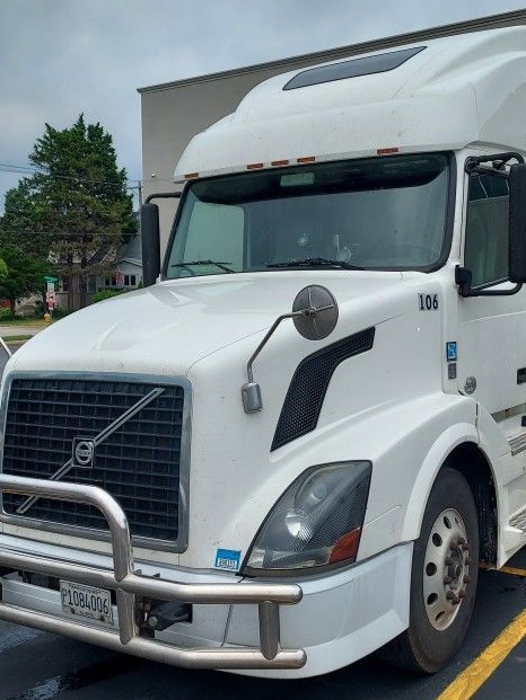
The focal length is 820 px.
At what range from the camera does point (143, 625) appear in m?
3.25

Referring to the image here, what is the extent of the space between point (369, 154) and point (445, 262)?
746mm

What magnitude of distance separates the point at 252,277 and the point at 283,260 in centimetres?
23

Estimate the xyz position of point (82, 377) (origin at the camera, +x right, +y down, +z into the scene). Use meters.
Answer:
(-0.79, 0.12, 3.67)

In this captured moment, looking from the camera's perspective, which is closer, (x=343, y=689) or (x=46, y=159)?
(x=343, y=689)

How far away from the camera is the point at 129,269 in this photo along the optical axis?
205ft

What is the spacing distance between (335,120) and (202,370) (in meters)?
2.03

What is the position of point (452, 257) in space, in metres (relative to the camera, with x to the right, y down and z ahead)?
(0.99, -0.49, 4.27)

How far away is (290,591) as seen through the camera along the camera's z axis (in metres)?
2.93

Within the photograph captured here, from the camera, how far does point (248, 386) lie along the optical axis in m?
3.32

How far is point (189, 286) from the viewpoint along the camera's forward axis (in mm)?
4736

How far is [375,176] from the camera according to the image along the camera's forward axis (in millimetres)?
4498

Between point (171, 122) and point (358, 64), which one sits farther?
point (171, 122)

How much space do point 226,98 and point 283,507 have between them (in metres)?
31.2

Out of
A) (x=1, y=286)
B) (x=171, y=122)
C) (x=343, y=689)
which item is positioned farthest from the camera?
(x=1, y=286)

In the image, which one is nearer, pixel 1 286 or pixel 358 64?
pixel 358 64

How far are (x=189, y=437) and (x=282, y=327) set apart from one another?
2.02ft

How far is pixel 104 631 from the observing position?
10.9ft

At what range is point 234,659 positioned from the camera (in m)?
3.03

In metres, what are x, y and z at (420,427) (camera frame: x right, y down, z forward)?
(0.72, 0.35, 3.72)

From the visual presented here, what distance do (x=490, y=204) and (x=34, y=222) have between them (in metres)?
58.2

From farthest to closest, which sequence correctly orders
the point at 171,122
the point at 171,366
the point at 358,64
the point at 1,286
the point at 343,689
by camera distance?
1. the point at 1,286
2. the point at 171,122
3. the point at 358,64
4. the point at 343,689
5. the point at 171,366

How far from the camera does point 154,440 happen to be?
11.2 feet
